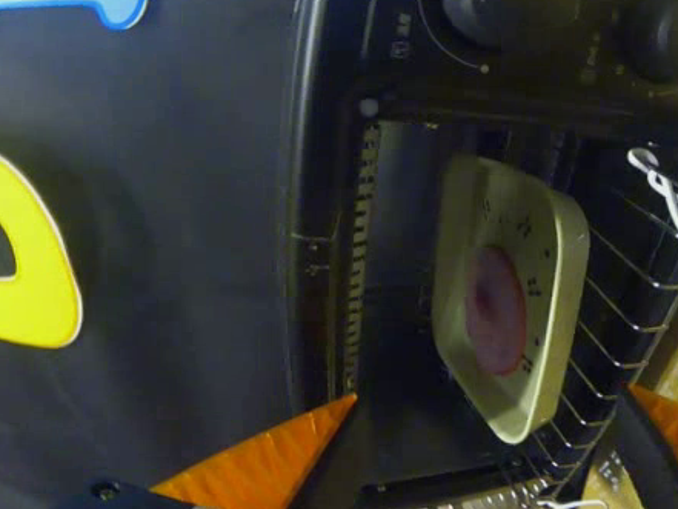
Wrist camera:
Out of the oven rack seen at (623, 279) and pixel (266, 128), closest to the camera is the oven rack seen at (623, 279).
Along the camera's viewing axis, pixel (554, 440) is 236 mm out.
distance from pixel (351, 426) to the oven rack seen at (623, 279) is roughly 121 mm
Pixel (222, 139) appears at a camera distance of 442 mm.
